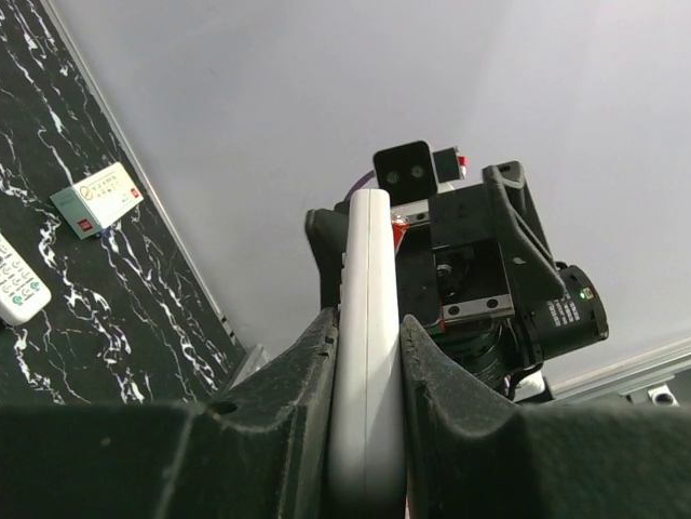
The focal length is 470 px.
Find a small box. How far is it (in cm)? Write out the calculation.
Pixel: (96, 200)
Opposite edges: (86, 179), (111, 224)
Span in the image = √((111 - 86)² + (224 - 179)²) = 51 px
True span ≈ 5.7 cm
Depth = focal length · true span / span in the image = 470 · 5.7 / 51 = 52.5 cm
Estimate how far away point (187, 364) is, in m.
0.63
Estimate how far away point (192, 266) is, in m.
0.75
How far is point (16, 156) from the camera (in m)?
0.48
